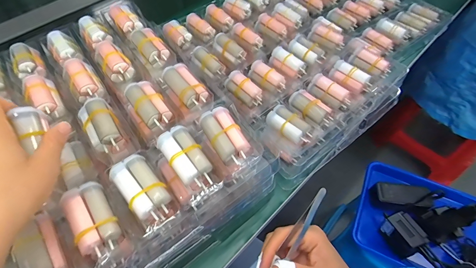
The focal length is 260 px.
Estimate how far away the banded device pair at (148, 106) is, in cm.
31.2
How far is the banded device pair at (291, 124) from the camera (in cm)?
37.7
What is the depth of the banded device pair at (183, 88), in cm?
33.0
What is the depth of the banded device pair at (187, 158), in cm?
27.2
